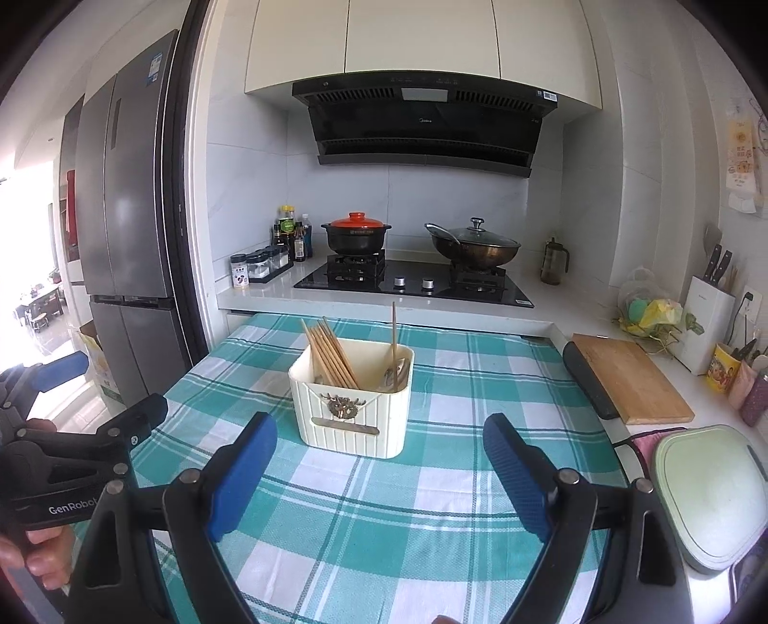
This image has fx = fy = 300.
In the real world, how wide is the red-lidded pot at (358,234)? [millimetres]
199 millimetres
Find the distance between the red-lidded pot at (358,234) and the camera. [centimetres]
94.8 centimetres
